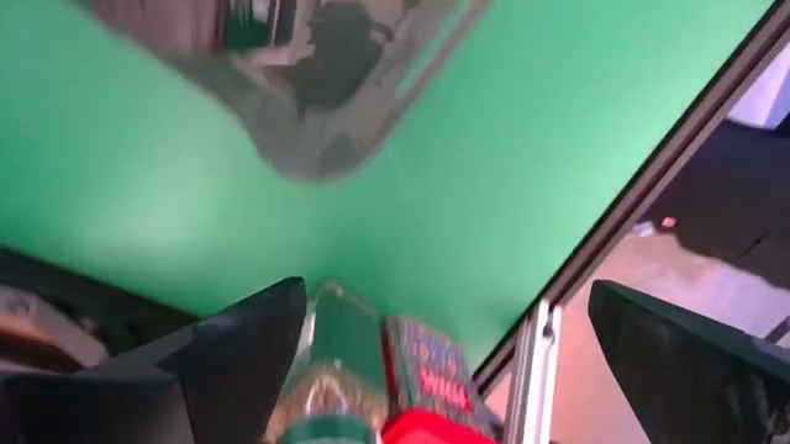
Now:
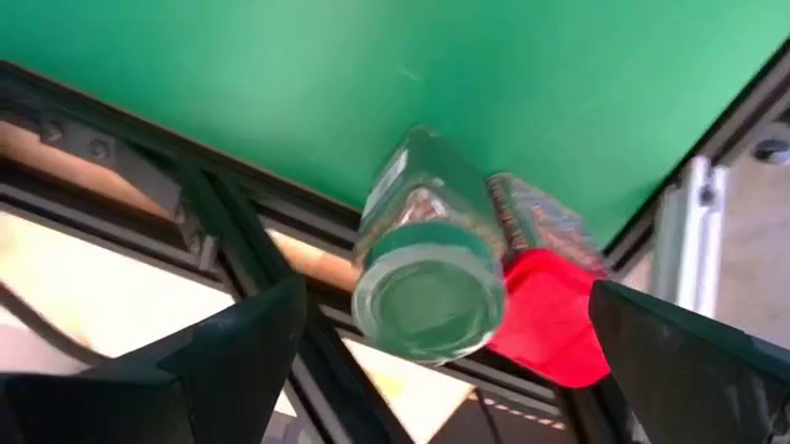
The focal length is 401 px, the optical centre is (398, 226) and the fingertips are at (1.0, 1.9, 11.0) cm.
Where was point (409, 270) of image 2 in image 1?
out of view
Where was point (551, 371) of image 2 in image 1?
out of view
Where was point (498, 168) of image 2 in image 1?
[393, 308]
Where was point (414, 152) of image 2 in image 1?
[321, 320]
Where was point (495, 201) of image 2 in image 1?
[387, 352]
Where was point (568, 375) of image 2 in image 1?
out of view
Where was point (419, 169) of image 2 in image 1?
[322, 353]
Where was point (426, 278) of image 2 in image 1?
out of view
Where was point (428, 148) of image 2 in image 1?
[333, 314]
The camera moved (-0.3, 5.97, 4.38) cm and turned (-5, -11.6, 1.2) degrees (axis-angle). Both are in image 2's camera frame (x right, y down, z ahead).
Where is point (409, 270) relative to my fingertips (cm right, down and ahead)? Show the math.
Same point in image 1: out of view, so can't triangulate
Depth ~ 11.1 cm
Right of the camera = (x - centre x) * depth / focal length = (409 - 398) * 11.1 / 401 = 0.3 cm
Down from the camera = (y - centre y) * depth / focal length = (270 - 226) * 11.1 / 401 = 1.2 cm
From the fingertips = (right, down, depth) - fingertips = (0.3, 1.2, 11.1) - (1.0, 1.9, 11.0) = (-0.7, -0.7, 0.1) cm
Would the fingertips close on that exact spot? yes
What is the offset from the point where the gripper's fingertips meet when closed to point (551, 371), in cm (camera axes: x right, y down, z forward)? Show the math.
Same point in image 1: out of view, so can't triangulate
Depth ~ 16.5 cm
Right of the camera = (x - centre x) * depth / focal length = (551 - 398) * 16.5 / 401 = 6.3 cm
Down from the camera = (y - centre y) * depth / focal length = (371 - 226) * 16.5 / 401 = 6.0 cm
From the fingertips = (right, down, depth) - fingertips = (6.3, 6.0, 16.5) - (1.0, 1.9, 11.0) = (5.3, 4.1, 5.5) cm
Would the fingertips close on that exact spot? no
